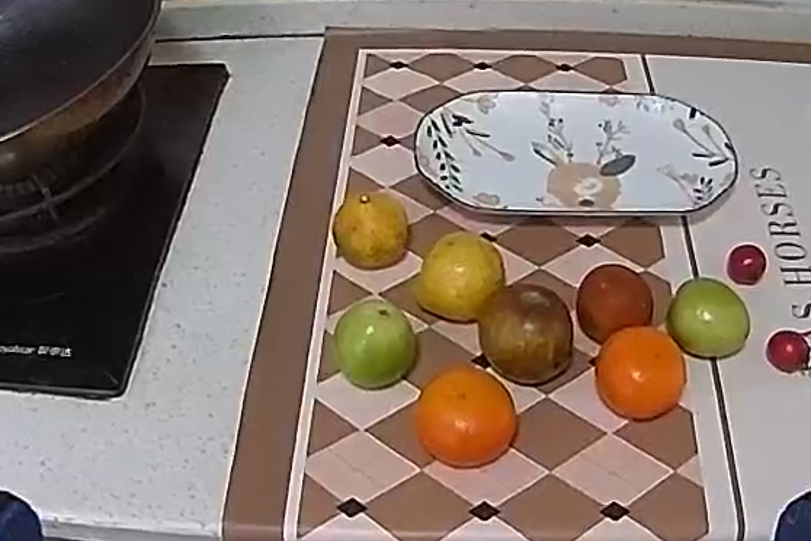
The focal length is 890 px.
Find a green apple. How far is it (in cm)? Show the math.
Pixel: (369, 333)
Edges: (374, 298), (374, 389)
Size in pixels = 389 - 298 = 91 px
Physical size ≈ 6.1 cm
Depth = focal length × physical size / size in pixels = 890 × 6.1 / 91 = 59.7 cm
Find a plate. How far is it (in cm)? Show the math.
Pixel: (587, 156)
Edges: (414, 150), (735, 156)
Size in pixels = √((735 - 414)² + (156 - 150)²) = 321 px
Physical size ≈ 28.1 cm
Depth = focal length × physical size / size in pixels = 890 × 28.1 / 321 = 77.9 cm
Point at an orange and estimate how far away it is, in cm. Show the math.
Pixel: (467, 418)
Edges: (420, 440), (510, 395)
Size in pixels = √((510 - 420)² + (440 - 395)²) = 101 px
Physical size ≈ 6.3 cm
Depth = focal length × physical size / size in pixels = 890 × 6.3 / 101 = 55.5 cm
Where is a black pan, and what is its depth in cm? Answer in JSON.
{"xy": [6, 63], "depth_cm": 78.2}
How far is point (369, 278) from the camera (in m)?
0.684
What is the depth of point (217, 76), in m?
0.878
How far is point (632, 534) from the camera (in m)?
0.524
